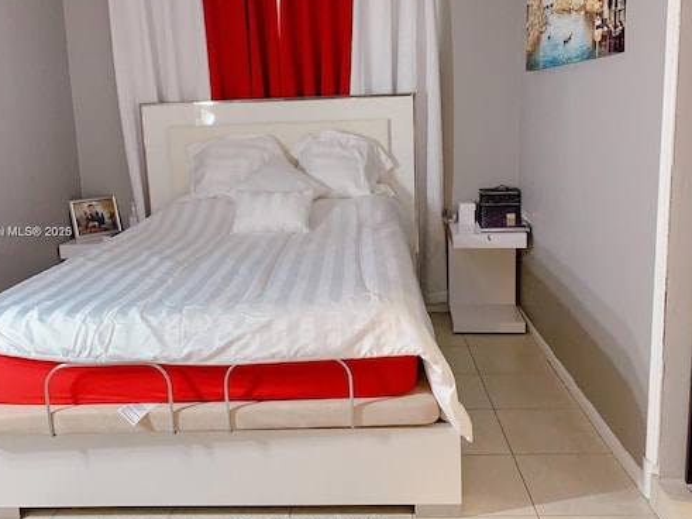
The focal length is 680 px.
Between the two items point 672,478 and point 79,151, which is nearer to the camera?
point 672,478

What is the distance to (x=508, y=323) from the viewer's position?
12.6ft

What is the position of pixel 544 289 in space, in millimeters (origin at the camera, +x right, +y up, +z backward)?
(1035, -156, -3552)

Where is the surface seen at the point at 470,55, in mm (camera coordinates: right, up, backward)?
(747, 1228, -4052)

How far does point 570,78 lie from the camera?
2.99 m

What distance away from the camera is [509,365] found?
3.41m

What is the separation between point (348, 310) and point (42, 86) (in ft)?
8.92

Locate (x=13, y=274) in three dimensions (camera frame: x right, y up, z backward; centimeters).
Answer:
(-171, -8, -349)

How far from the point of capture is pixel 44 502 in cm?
225

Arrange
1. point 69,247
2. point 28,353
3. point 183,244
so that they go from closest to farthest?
point 28,353, point 183,244, point 69,247

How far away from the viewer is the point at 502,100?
4.10 m

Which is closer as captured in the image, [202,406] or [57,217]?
[202,406]

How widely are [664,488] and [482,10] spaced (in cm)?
286

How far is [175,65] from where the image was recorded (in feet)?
13.2

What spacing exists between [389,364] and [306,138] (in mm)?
2156

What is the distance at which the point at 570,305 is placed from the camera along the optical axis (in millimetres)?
3096

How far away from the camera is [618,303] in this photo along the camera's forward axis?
2478mm

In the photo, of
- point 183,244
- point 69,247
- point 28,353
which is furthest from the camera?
point 69,247

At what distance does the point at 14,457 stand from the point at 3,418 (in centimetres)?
15

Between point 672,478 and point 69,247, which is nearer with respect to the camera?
point 672,478

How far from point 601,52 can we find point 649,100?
489mm

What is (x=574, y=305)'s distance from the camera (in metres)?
3.03

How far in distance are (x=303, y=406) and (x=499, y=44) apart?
279cm
